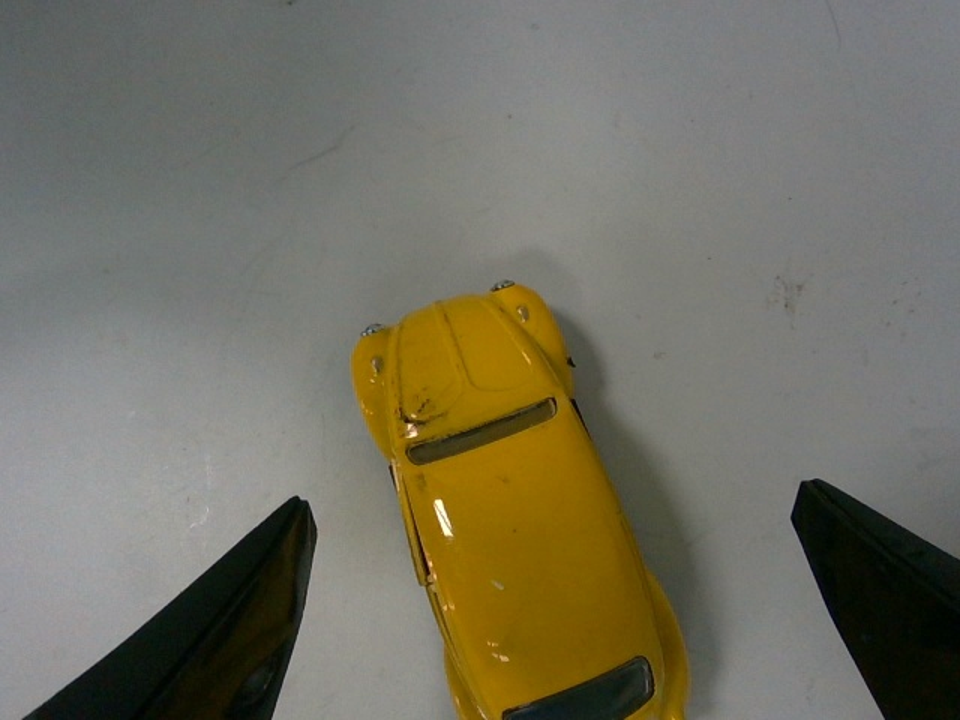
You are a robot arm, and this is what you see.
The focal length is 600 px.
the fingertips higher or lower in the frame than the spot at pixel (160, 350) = lower
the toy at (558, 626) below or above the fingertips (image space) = below
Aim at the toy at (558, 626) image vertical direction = down
